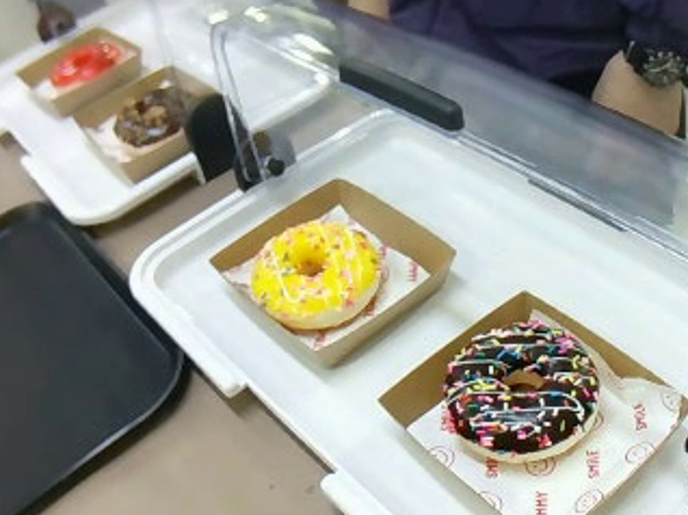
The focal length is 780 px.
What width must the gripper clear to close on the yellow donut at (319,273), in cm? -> About 9.2 centimetres, judging by the image.
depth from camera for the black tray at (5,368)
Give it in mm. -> It's 570 millimetres away.
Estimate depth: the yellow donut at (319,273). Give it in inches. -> Depth: 22.0 inches.
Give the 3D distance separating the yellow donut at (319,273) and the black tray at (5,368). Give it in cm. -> I get 27.4 centimetres.
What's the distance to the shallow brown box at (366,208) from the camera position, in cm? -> The depth is 61.5 centimetres.
